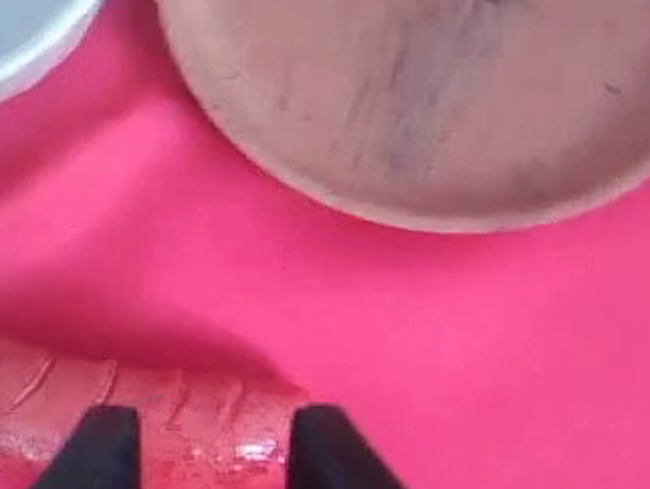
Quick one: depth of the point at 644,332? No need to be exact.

I'd say 249 millimeters.

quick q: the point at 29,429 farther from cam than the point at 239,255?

No

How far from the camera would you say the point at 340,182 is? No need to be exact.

It's about 243 millimeters away.

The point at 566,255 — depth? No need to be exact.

It's 252 millimeters away.

